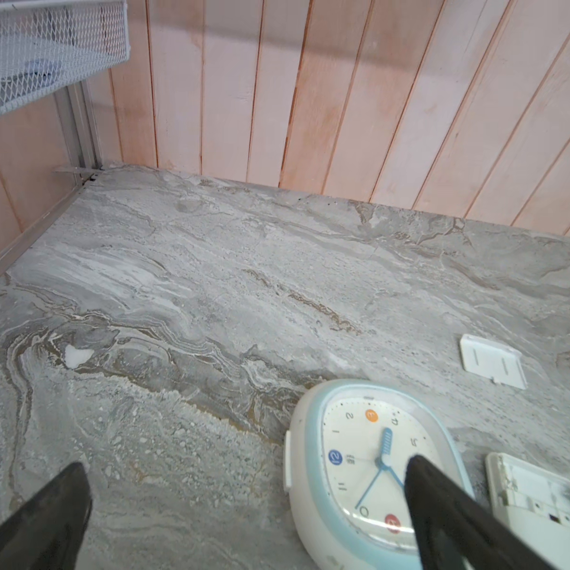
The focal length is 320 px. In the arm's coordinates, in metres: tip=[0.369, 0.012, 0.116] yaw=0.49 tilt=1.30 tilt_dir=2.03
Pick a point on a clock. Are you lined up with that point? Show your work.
Clock: pixel (361, 426)
Going straight down, the gripper lands at: (223, 562)
Gap right in the picture ≈ 0.079 m
Gap up in the picture ≈ 0.055 m
Picture right, in the arm's axes = (cos(yaw), sin(yaw)) = (cos(0.49), sin(0.49)) = (0.882, 0.471)
Picture up, in the arm's axes = (-sin(yaw), cos(yaw)) = (-0.471, 0.882)
Move = gap right × picture right + gap up × picture up = 0.079 × (0.882, 0.471) + 0.055 × (-0.471, 0.882) = (0.044, 0.086) m
Target = tip + move = (0.369, 0.012) + (0.044, 0.086) = (0.413, 0.098) m
Distance to move = √(0.044² + 0.086²) = 0.097 m
Lined up (within 0.02 m)? 0.097 ≥ 0.02, so no
